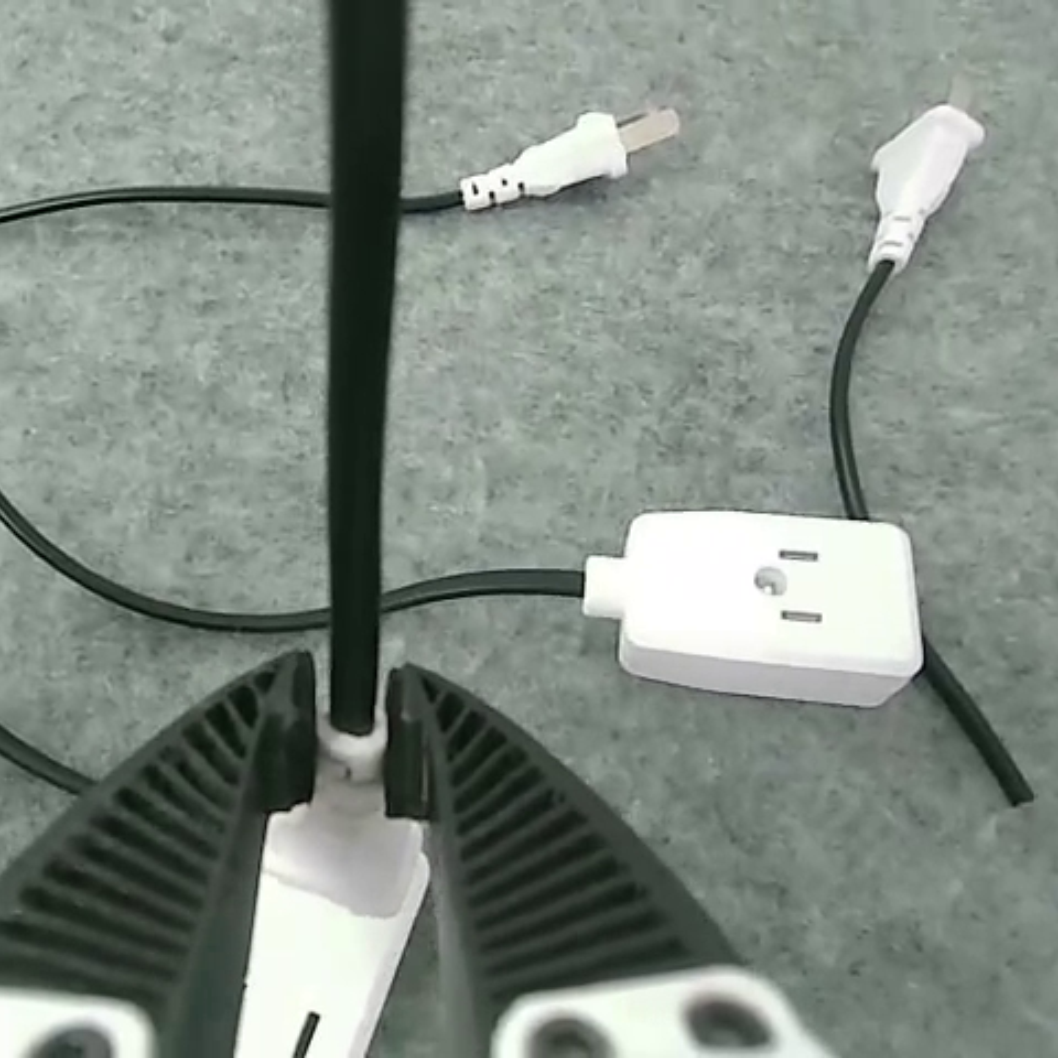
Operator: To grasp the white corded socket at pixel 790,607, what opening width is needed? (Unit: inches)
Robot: 1.3 in or so.
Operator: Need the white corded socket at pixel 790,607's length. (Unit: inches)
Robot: Roughly 2.2 in at its longest.
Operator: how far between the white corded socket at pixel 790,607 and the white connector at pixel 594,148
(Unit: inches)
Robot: Just about 5.1 in.
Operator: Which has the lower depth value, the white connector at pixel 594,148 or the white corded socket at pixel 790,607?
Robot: I'd say the white corded socket.
